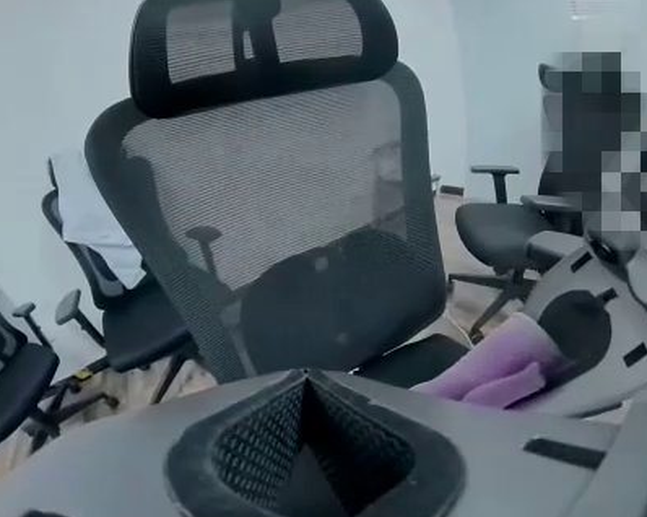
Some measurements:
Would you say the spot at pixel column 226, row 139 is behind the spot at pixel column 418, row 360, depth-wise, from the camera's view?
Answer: No
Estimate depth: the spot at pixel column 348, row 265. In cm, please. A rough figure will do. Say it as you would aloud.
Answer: Thirty-seven centimetres
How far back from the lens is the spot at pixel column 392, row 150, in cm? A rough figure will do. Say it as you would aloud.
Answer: Thirty-eight centimetres
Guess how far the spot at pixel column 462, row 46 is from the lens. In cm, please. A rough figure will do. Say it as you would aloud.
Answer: One hundred sixty-seven centimetres
